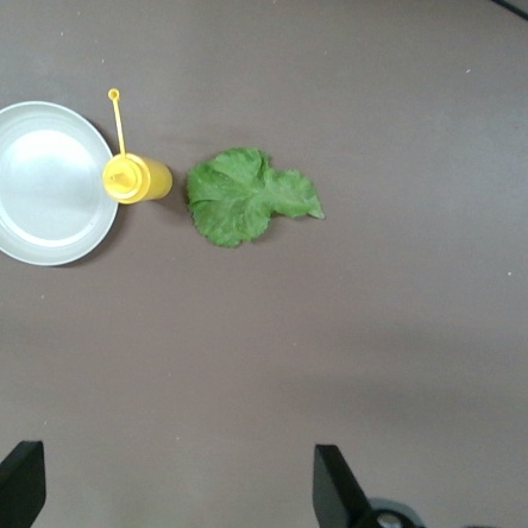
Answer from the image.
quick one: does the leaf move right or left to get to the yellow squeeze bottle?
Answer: Left
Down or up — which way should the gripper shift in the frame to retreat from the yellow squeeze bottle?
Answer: Down
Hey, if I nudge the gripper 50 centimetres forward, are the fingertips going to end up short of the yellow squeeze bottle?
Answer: No
